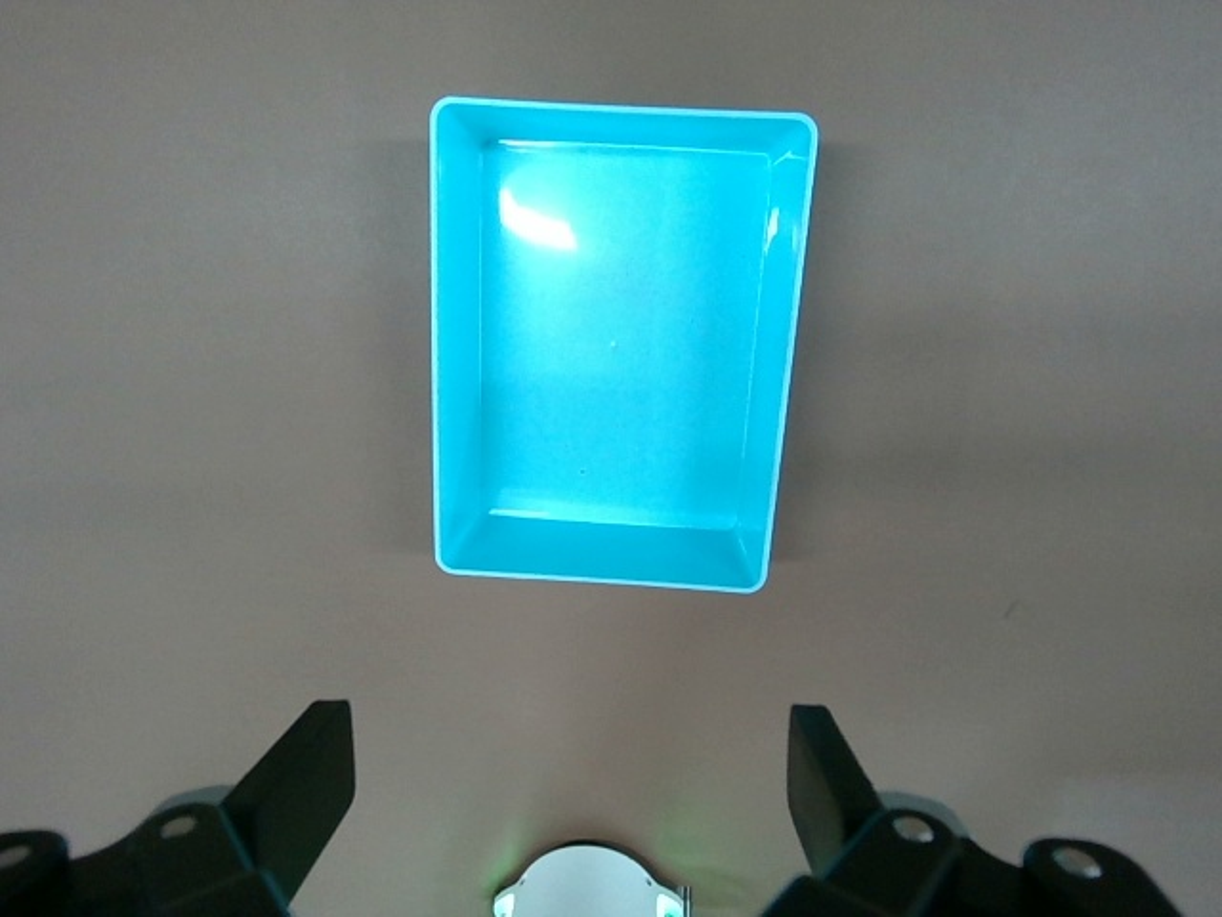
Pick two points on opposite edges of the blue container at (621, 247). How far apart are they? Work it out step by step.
Real span: about 32.1 cm
Edge pixels: (603, 581), (625, 108)
Span in the image = sqrt((625 - 603)^2 + (581 - 108)^2) = 474 px
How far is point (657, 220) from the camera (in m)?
0.568
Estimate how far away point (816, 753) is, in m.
0.130
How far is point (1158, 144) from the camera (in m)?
0.542
